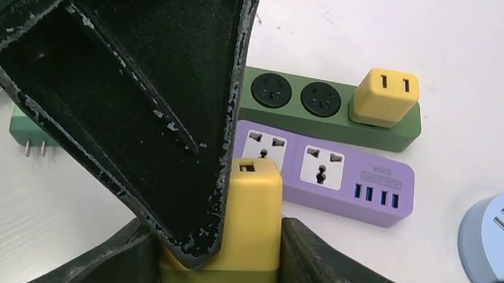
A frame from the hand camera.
**Question:** If a plan requires the yellow plug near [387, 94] to be right of the gripper in the camera view, is that requirement met?
**Answer:** yes

**Question:** Would the yellow plug survive a crop that discards everything to the right of the gripper?
**Answer:** no

